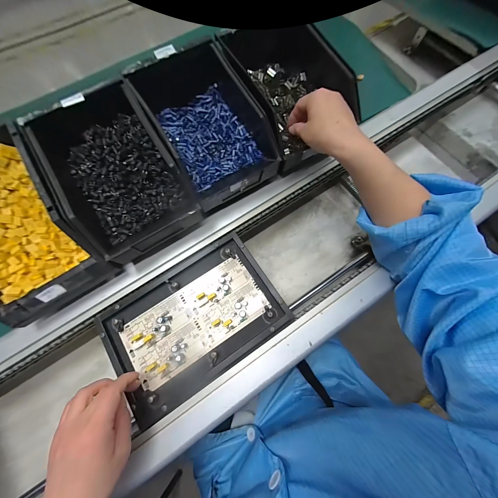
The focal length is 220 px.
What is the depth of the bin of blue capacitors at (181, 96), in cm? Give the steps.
Opposite edges: (170, 55), (250, 191)
Actual size ~ 26.2 cm
Size in pixels = sqrt((250 - 170)**2 + (191 - 55)**2) = 158 px
Depth = focal length * actual size / size in pixels = 220 * 26.2 / 158 = 36.5 cm
